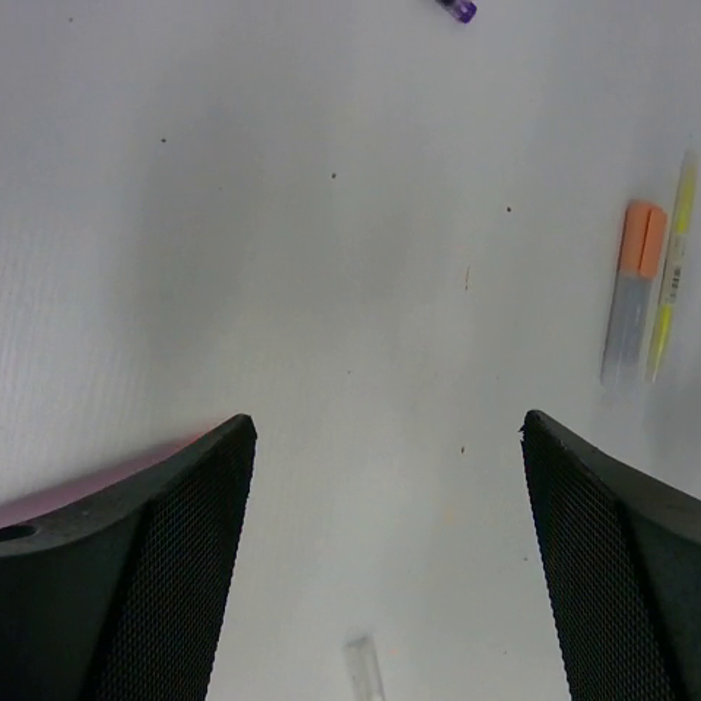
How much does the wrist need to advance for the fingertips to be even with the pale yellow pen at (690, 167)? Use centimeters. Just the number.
25.6
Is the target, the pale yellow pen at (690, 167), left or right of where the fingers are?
right
